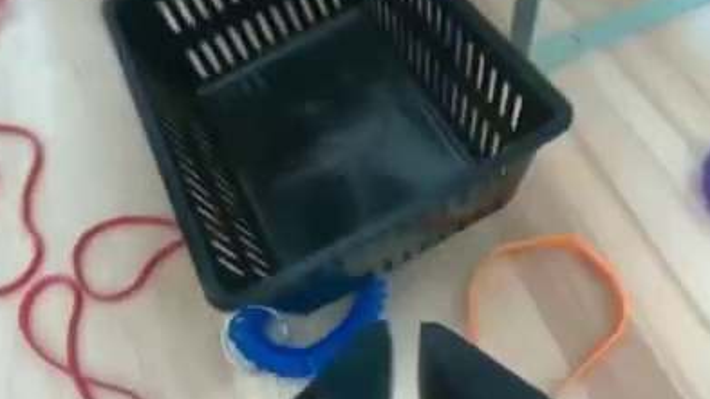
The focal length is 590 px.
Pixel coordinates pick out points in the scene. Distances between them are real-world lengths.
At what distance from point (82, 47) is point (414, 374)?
23.5 cm

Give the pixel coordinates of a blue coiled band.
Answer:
[300, 329]

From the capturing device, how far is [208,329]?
0.219m

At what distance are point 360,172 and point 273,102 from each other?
5.5 centimetres

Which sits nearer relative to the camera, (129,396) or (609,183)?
(129,396)

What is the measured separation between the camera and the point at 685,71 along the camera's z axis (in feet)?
0.832

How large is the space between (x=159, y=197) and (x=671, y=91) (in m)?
0.222

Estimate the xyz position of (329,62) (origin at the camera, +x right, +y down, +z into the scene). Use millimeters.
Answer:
(-11, -62, 272)

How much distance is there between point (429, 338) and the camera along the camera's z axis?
0.318 ft

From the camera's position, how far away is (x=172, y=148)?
19.5cm

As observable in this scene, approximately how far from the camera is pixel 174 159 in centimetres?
19.0

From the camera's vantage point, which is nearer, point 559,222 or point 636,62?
point 559,222

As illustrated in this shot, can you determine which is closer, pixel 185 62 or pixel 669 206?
pixel 669 206

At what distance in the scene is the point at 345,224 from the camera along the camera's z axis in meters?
0.232

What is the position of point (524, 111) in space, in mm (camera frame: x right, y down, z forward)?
(51, -26, 179)

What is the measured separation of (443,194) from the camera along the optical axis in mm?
168

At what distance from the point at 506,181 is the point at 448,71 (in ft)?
0.198

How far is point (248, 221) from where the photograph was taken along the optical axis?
22.7 cm
